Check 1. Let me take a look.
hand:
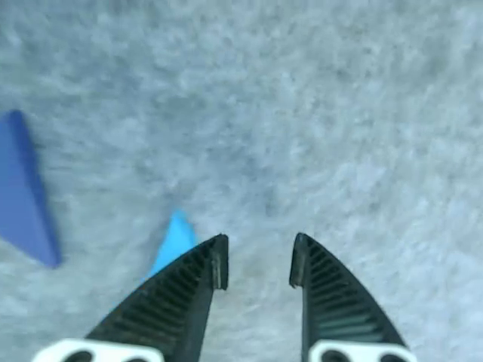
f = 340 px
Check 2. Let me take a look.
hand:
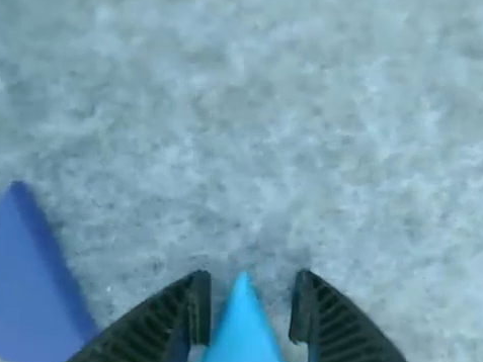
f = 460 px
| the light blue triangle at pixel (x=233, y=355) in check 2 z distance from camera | 11.2 centimetres. |
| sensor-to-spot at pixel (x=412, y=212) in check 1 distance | 13.4 centimetres. |
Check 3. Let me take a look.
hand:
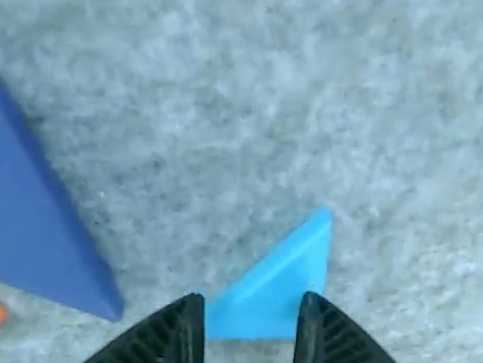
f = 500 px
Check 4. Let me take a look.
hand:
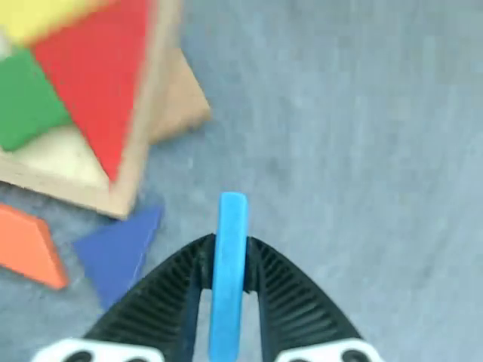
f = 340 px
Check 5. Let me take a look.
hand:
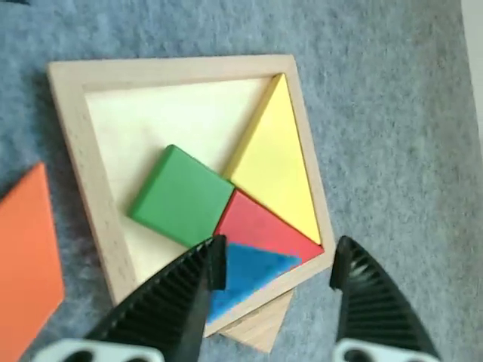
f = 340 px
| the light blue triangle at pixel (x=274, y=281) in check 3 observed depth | 12.4 centimetres. |
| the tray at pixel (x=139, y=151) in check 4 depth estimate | 15.9 centimetres. |
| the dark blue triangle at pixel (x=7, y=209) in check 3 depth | 11.0 centimetres. |
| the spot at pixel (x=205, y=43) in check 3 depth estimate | 10.6 centimetres. |
